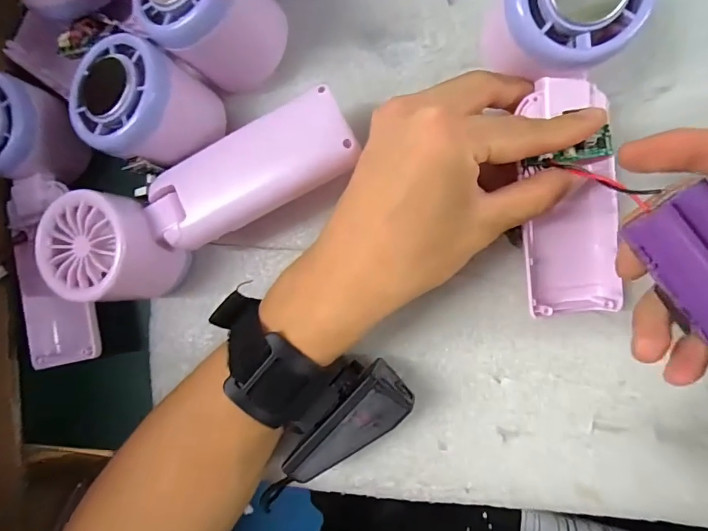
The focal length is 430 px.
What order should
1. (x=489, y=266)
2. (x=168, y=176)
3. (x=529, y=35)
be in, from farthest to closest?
1. (x=489, y=266)
2. (x=168, y=176)
3. (x=529, y=35)

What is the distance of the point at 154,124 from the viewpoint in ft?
0.64

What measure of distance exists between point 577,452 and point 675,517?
0.165 feet

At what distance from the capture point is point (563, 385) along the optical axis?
22.1 centimetres

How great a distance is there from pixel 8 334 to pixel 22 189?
0.10 m

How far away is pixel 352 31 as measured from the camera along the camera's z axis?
23.9cm

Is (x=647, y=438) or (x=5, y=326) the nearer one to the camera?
(x=647, y=438)

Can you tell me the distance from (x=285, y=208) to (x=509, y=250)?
126 millimetres

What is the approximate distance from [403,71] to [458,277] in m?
0.12

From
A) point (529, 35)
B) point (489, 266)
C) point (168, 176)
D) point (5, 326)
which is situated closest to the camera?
point (529, 35)

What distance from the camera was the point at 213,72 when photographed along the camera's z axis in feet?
0.73

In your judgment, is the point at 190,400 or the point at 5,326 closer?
the point at 190,400

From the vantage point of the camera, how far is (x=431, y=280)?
0.19m

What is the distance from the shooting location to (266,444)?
21.1cm

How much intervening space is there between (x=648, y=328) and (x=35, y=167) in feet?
1.02

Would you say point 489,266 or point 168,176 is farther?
point 489,266

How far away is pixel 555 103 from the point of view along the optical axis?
0.642 feet

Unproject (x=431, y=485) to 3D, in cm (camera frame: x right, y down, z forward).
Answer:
(4.1, 11.8, 23.1)

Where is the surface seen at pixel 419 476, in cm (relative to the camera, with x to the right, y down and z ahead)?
(3.5, 11.4, 23.1)

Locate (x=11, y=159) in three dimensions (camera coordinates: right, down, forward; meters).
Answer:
(-0.188, -0.058, 0.228)

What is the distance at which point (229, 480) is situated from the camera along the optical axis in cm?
20.7

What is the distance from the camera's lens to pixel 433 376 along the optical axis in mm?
230

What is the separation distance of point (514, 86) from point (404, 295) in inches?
4.31
